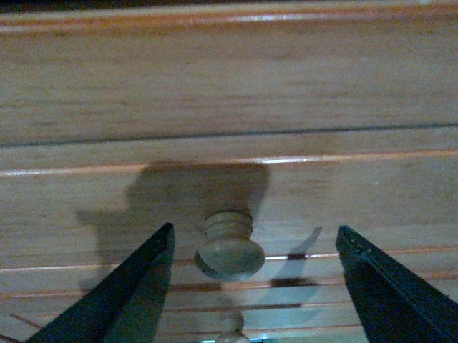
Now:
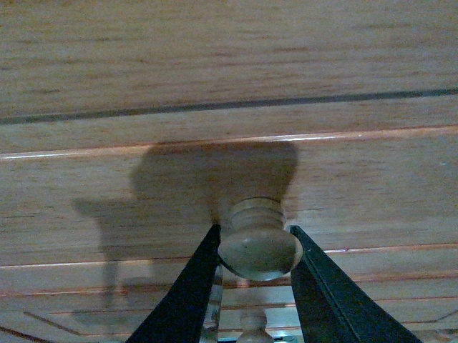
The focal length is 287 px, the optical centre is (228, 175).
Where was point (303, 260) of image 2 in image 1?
on the gripper
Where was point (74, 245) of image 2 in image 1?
[63, 249]
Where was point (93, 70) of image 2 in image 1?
[85, 109]
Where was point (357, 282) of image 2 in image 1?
[322, 284]
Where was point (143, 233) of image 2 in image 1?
[126, 239]
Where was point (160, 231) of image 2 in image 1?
[141, 237]
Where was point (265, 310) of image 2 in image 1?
[241, 311]
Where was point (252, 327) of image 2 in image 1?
[231, 329]
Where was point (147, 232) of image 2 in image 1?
[129, 238]
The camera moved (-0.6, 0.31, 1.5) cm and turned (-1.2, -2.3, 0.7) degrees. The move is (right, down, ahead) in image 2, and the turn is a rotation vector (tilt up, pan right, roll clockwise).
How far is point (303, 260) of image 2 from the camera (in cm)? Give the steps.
In image 1: it moves with the camera, so can't triangulate
Depth: about 7.9 cm
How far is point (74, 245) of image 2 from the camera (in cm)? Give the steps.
In image 1: (63, 249)
Lens distortion: small
With the camera's turn undone = (63, 249) rotated by (1.2, 2.3, -0.7) degrees = (80, 243)
Shift in x = 80 - 74 = 6 px, too small to triangulate
Depth: about 10.6 cm
